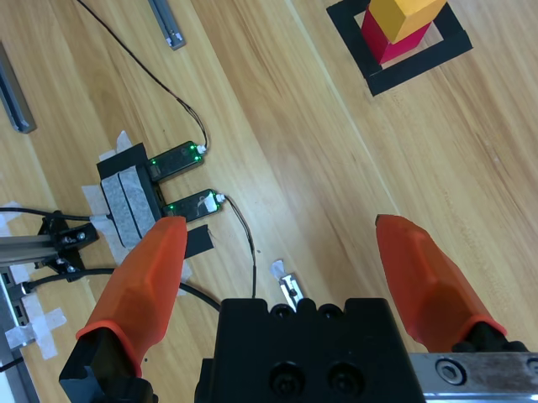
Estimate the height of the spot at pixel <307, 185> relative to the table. 0.0 centimetres.
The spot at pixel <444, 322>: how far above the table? 21.7 centimetres.
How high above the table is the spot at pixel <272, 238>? 0.0 centimetres.
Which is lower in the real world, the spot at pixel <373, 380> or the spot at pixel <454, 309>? The spot at pixel <454, 309>.
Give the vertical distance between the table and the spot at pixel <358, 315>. 24.1 centimetres.
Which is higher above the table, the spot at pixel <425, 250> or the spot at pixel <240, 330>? The spot at pixel <240, 330>.
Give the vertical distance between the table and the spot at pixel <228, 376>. 25.7 centimetres.
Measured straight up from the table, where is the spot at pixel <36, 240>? 4.6 centimetres.
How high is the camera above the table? 32.2 centimetres.
